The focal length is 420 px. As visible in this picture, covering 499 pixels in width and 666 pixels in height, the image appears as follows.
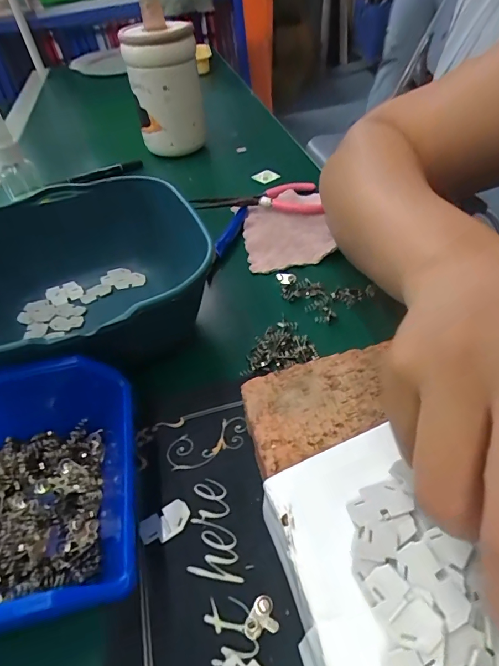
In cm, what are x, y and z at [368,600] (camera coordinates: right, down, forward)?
(4.1, 9.2, 14.4)

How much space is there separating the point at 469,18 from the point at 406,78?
22.0cm

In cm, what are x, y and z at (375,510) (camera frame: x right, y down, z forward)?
(5.0, 7.0, 16.4)

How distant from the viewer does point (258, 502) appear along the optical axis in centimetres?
22.1

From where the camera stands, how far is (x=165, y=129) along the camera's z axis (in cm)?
54.6

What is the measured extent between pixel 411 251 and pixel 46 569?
287mm

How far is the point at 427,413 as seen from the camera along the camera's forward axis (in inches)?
4.70

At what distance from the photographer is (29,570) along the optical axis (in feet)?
0.624

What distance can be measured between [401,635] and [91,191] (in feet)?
1.145

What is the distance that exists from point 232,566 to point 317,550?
0.061 m

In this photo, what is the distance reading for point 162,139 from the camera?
0.551 meters

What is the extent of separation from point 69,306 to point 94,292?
2.5 centimetres

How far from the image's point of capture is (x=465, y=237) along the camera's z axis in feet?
0.589

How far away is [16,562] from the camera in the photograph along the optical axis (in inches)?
7.62

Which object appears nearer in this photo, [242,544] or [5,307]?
[242,544]

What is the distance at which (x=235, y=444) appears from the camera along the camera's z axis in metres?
0.246

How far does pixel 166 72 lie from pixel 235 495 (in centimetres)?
49.1

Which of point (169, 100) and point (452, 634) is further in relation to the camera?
point (169, 100)

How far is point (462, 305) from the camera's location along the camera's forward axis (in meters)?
0.130

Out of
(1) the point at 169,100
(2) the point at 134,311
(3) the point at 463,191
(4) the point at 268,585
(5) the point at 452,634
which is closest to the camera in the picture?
(5) the point at 452,634

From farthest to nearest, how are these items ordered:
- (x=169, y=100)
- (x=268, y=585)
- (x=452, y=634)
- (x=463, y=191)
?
(x=169, y=100), (x=463, y=191), (x=268, y=585), (x=452, y=634)

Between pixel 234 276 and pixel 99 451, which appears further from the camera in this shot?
pixel 234 276

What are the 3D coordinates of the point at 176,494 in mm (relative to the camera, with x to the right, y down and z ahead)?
(-39, 87, 225)
